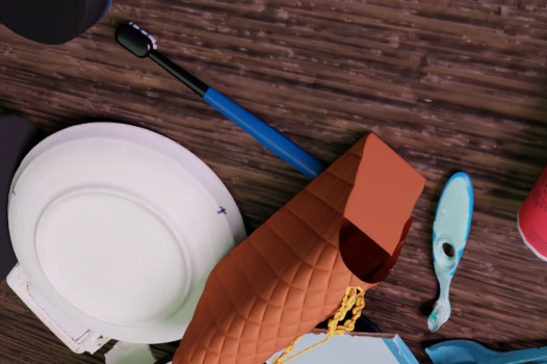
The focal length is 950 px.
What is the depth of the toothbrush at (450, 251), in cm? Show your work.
Edge pixels: (462, 172), (430, 331)
Physical size across the line of sight ≈ 9.9 cm
Size in pixels = √((462 - 430)² + (331 - 172)²) = 162 px
Distance from the camera = focal length · physical size / size in pixels = 950 · 9.9 / 162 = 58.1 cm
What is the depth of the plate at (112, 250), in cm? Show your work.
Edge pixels: (9, 234), (246, 234)
Physical size across the line of sight ≈ 16.9 cm
Size in pixels = 246 - 9 = 237 px
Distance from the camera = focal length · physical size / size in pixels = 950 · 16.9 / 237 = 67.7 cm
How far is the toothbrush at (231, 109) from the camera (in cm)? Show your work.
Edge pixels: (116, 25), (316, 176)
Physical size across the line of sight ≈ 15.4 cm
Size in pixels = √((316 - 116)² + (176 - 25)²) = 251 px
Distance from the camera = focal length · physical size / size in pixels = 950 · 15.4 / 251 = 58.3 cm
